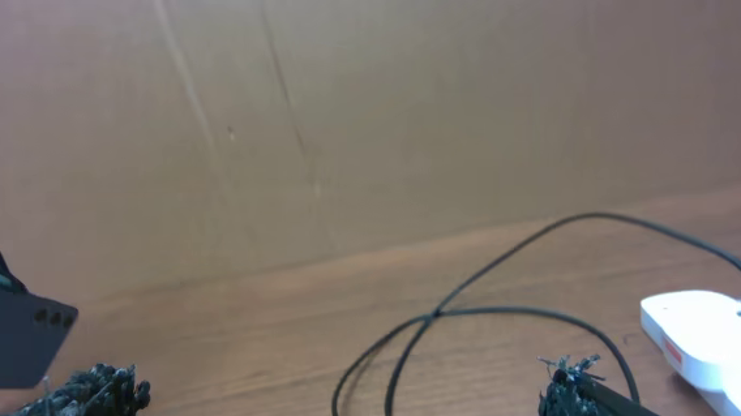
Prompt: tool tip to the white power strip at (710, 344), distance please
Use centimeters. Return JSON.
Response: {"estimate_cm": 29.3}

